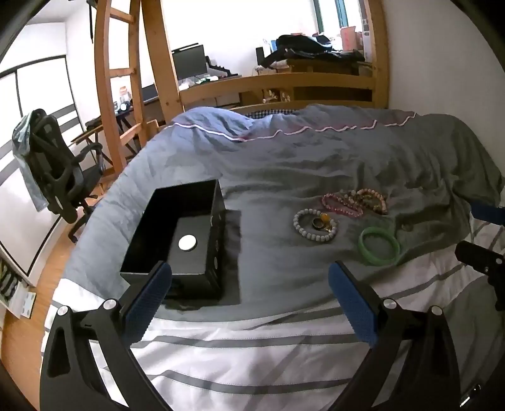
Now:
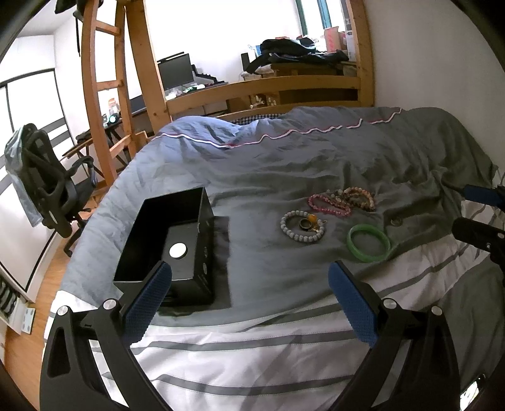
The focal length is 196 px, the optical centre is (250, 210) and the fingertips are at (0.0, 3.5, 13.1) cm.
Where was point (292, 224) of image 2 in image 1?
[305, 222]
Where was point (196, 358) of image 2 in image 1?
[202, 355]
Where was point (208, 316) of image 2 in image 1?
[216, 311]
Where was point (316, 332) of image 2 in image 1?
[326, 333]
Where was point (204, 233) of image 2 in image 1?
[216, 226]
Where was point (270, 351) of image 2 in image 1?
[279, 351]
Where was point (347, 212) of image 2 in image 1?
[359, 214]
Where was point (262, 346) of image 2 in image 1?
[270, 345]
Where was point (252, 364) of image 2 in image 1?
[260, 363]
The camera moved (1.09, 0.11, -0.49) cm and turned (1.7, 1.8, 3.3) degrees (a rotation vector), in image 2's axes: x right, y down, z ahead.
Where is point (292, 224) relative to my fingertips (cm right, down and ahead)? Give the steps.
Same point in image 1: (305, 222)
Lens distortion: small
With the camera's turn undone = (305, 222) rotated by (-1.7, -1.8, -3.3) degrees = (299, 225)
Parallax in x = 299 - 292 = 7 px, too small to triangulate
Depth ≈ 31.0 cm
Right of the camera = (x - centre x) × depth / focal length = (292 - 250) × 31.0 / 196 = 6.6 cm
Down from the camera = (y - centre y) × depth / focal length = (224 - 210) × 31.0 / 196 = 2.2 cm
Offset = (right, down, depth) - fingertips = (6.6, 2.2, 31.0) - (0.0, 3.5, 13.1) = (6.6, -1.3, 17.9) cm
Between the fingers? no
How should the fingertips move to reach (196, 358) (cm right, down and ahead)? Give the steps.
Same point in image 1: (202, 355)
Lens distortion: too large to triangulate
Depth ≈ 15.1 cm
Right of the camera ≈ -5.6 cm
Down from the camera ≈ 15.1 cm
Offset = (right, down, depth) - fingertips = (-5.6, 15.1, 15.1) - (0.0, 3.5, 13.1) = (-5.6, 11.6, 2.0) cm
Between the fingers? no
